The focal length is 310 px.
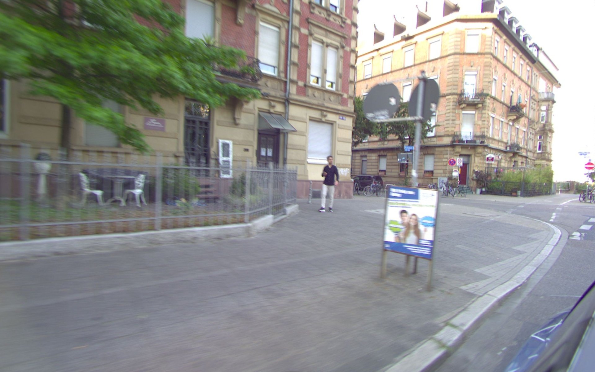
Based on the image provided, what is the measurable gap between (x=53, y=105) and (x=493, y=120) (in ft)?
110

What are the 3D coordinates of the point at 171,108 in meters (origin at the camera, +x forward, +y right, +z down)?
(10.67, -4.24, -2.48)

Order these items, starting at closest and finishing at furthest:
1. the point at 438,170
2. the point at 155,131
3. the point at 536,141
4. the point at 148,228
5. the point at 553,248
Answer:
the point at 148,228, the point at 553,248, the point at 155,131, the point at 438,170, the point at 536,141

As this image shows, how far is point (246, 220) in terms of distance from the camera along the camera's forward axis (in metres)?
5.99

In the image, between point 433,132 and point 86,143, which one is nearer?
point 86,143

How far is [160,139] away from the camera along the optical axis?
34.4 feet

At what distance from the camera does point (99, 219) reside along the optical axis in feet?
17.7

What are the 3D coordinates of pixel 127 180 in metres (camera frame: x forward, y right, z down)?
(8.94, -4.83, -0.07)

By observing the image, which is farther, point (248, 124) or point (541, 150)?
point (541, 150)

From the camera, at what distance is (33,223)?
4.70m

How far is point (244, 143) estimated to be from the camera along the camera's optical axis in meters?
12.4

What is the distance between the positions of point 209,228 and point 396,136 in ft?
102

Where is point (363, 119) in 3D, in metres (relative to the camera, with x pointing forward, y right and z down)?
(22.83, 5.22, -4.51)

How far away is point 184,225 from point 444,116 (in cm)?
2970

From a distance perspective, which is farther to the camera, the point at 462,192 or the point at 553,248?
the point at 462,192

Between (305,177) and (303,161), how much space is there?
709 mm

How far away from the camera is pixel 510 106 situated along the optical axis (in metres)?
32.1

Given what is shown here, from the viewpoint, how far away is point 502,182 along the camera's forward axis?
2754 centimetres

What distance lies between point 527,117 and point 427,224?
124 feet

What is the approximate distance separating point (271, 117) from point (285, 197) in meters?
5.09

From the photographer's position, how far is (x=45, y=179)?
411cm

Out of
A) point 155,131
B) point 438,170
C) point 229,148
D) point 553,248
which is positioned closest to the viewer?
point 553,248

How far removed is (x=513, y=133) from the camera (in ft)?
109
